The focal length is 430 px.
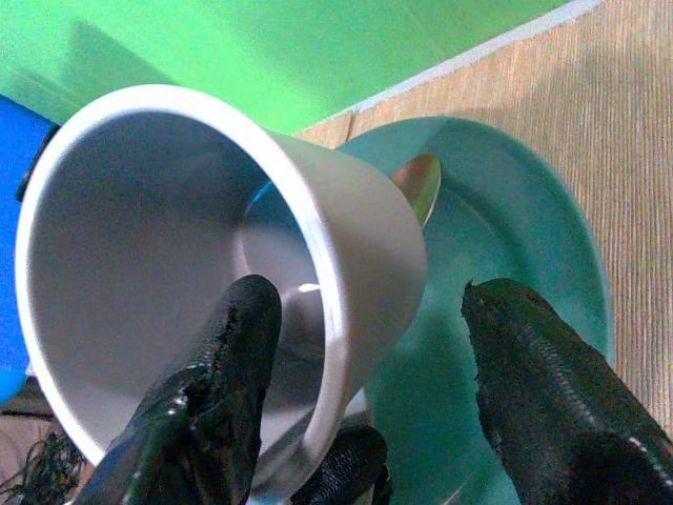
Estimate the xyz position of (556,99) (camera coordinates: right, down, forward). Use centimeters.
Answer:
(10.2, -6.9, 19.5)

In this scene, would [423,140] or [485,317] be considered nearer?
[485,317]

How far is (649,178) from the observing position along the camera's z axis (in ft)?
0.502

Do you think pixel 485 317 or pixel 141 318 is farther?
pixel 141 318

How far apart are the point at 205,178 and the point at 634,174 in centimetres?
15.4

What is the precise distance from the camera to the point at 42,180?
0.313ft

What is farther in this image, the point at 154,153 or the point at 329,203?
the point at 154,153

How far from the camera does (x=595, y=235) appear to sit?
157mm

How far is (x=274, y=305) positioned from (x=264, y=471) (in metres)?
0.034

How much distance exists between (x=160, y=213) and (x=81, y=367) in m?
0.049

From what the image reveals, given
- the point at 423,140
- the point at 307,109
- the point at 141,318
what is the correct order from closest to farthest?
the point at 141,318
the point at 423,140
the point at 307,109

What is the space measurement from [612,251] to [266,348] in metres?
0.131

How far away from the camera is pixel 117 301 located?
12.0cm

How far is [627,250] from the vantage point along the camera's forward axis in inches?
5.83

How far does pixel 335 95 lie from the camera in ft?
0.992

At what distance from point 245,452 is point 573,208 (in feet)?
0.444

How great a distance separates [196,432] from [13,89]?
52.8 centimetres

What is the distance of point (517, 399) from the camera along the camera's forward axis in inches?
2.88

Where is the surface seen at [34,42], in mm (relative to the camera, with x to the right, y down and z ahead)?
(-249, -170, 346)

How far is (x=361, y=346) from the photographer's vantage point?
0.080 meters

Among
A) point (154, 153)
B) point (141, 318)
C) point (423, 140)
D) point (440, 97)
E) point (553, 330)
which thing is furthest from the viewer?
point (440, 97)

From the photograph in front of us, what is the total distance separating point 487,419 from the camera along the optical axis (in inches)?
3.42

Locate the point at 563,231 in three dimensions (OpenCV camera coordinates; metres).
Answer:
(0.080, -0.006, 0.148)
